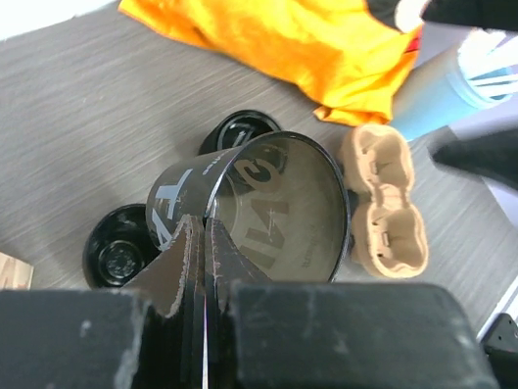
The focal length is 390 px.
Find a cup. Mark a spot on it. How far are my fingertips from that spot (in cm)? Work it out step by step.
Where the fingertips would meet: at (202, 223), depth ≈ 14.9 cm
Cup: at (436, 96), depth ≈ 55.5 cm
Ahead = object depth - fingertip depth = 55.5 - 14.9 = 40.6 cm
Right of the fingertips ≈ 33.1 cm
Down from the fingertips ≈ -13.5 cm
Distance = sqrt(ahead^2 + right^2 + down^2) = sqrt(40.6^2 + 33.1^2 + (-13.5)^2) = 54.1 cm
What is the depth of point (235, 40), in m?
0.519
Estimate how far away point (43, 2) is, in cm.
48.1
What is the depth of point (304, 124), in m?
0.585
